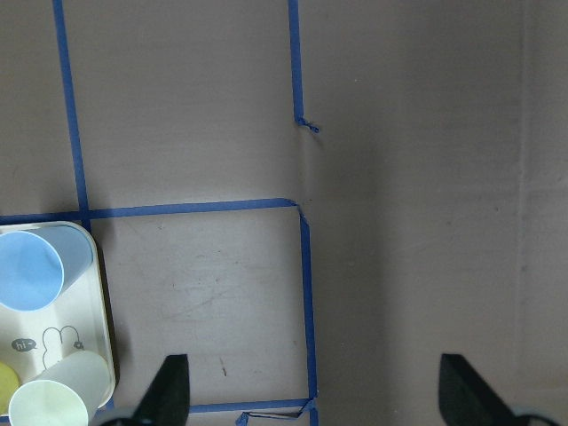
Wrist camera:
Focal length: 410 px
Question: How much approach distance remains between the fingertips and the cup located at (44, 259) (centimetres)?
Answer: 28.8 centimetres

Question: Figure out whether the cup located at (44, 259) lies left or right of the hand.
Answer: left

